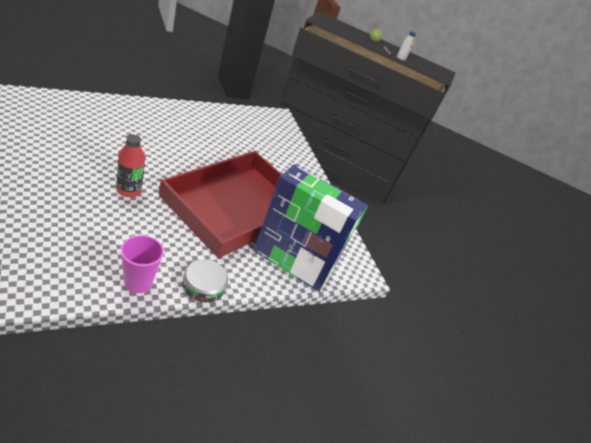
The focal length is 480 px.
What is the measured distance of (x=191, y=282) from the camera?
35.12 inches

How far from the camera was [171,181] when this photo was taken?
1.08m

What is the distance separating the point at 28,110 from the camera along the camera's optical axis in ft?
3.83

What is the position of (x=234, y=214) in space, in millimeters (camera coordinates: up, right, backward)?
(16, -142, -1111)

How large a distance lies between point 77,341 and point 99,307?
88.9cm

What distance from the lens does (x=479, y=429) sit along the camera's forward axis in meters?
1.83

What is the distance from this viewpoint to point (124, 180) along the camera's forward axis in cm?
102.2

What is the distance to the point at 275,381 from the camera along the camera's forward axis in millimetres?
1714

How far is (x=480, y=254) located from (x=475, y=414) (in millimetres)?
1006

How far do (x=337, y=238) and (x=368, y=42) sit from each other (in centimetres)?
168.4

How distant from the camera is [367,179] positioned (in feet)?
8.69

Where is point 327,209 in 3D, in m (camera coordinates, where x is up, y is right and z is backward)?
(0.022, 0.059, -0.901)

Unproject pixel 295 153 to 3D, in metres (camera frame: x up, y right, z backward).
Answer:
(0.194, -0.002, -1.378)

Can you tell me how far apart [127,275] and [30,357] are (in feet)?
3.04

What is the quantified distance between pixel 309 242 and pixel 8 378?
1113 mm

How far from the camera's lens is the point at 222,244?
3.192ft

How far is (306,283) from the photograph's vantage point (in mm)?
1022
